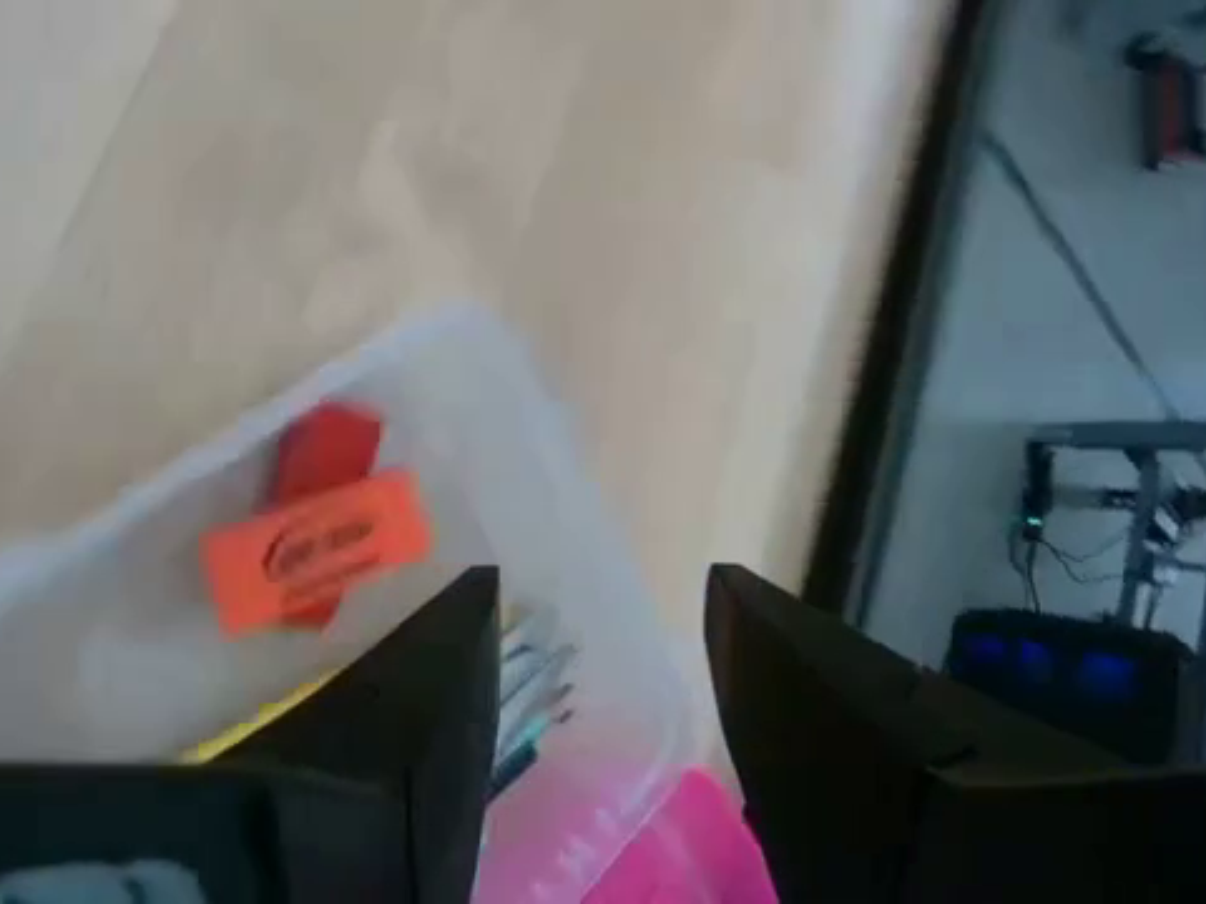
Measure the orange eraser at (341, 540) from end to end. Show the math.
Real span ≈ 4.7 cm
Edges: (208, 589), (423, 511)
Apparent span = sqrt((423 - 208)^2 + (589 - 511)^2) = 229 px
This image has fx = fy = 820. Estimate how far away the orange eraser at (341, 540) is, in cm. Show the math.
Depth = focal length * real span / apparent span = 820 * 4.7 / 229 = 16.8 cm
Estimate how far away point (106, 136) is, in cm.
15.9
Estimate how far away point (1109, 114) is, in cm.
266.3
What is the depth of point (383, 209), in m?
0.195
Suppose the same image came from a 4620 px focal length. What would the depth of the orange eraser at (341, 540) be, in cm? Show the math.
Depth = focal length * real span / apparent span = 4620 * 4.7 / 229 = 94.8 cm
